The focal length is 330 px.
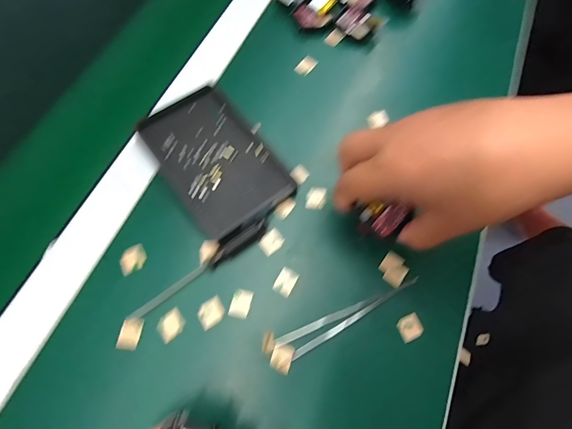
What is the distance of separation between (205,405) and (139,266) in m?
0.119

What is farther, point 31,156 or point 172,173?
point 31,156

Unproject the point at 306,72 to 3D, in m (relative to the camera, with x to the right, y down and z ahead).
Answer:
(0.023, -0.156, 0.367)

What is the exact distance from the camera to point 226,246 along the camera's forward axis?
0.903ft

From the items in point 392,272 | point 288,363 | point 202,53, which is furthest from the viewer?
point 202,53

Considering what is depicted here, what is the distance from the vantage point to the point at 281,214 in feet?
0.983

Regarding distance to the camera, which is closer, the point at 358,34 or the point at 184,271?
the point at 184,271

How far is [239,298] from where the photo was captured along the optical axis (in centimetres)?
27.0

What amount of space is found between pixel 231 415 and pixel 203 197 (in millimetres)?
173

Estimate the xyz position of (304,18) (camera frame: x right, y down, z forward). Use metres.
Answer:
(0.021, -0.227, 0.386)

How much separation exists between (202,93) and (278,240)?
0.523 feet

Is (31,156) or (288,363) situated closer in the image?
(288,363)

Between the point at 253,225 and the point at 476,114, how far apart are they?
0.583 ft

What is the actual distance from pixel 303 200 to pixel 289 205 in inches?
0.58

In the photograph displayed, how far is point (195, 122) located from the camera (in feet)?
1.028

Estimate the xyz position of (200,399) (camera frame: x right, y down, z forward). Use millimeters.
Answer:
(-63, 137, 246)

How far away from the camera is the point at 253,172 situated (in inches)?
12.02

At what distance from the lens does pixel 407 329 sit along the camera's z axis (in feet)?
0.891

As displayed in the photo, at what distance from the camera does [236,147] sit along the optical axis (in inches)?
12.15

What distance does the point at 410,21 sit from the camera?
0.433 metres

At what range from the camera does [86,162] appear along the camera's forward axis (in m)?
0.426

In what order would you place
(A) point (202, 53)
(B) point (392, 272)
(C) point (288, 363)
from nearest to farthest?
(C) point (288, 363), (B) point (392, 272), (A) point (202, 53)

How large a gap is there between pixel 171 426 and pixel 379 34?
43.7 centimetres
